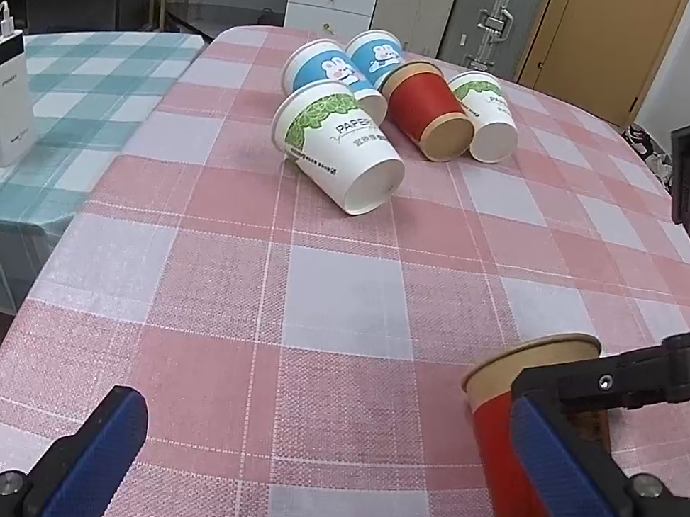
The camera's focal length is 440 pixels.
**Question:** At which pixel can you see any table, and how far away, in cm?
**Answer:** x=340, y=316, 28 centimeters

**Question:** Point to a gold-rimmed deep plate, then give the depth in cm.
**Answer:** I can't spot any gold-rimmed deep plate.

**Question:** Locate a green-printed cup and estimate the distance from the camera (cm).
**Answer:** x=340, y=146, 31 centimeters

